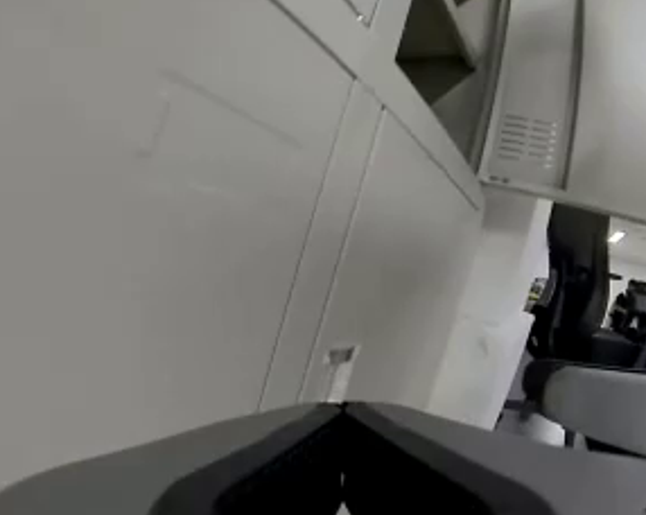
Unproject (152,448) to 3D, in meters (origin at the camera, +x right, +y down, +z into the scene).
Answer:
(-0.043, 0.049, 0.077)

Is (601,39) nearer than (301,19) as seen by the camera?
No

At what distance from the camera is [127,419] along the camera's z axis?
0.368ft

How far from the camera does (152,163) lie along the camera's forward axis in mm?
98

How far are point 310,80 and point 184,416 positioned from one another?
0.500ft

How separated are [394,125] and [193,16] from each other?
135 millimetres

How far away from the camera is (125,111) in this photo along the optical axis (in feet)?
0.284

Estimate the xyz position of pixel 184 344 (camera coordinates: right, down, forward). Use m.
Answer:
(-0.053, 0.033, 0.125)

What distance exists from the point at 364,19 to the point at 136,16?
116 millimetres

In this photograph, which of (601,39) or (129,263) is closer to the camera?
(129,263)

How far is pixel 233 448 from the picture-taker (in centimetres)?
8.3

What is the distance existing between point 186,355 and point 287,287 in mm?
55

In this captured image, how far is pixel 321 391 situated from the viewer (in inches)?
8.31

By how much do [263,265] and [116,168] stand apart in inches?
2.83

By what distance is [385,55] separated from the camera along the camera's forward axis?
0.170 meters

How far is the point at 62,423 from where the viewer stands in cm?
9.3

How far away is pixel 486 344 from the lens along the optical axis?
1.320 ft

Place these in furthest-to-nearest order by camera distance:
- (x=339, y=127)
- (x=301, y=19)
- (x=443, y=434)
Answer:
(x=339, y=127) → (x=301, y=19) → (x=443, y=434)

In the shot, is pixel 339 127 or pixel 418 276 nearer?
pixel 339 127

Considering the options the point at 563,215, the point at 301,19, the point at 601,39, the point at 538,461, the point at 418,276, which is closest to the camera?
the point at 538,461

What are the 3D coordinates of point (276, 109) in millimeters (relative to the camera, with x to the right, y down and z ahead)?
(-19, -58, 127)

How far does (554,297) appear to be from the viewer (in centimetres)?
113.1

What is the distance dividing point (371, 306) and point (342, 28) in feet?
0.561
